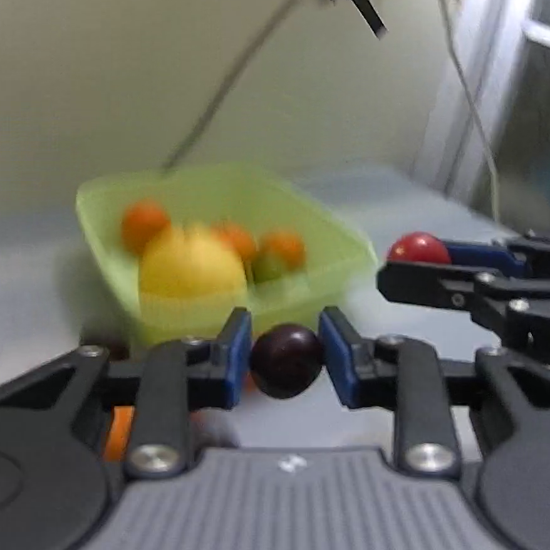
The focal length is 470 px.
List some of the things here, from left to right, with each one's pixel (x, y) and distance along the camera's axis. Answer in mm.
- orange fruit: [143, 220], 341 mm
- yellow fruit: [191, 262], 264 mm
- orange fruit: [235, 235], 330 mm
- light green bowl: [250, 196], 418 mm
- green fruit: [268, 266], 342 mm
- orange fruit: [289, 245], 354 mm

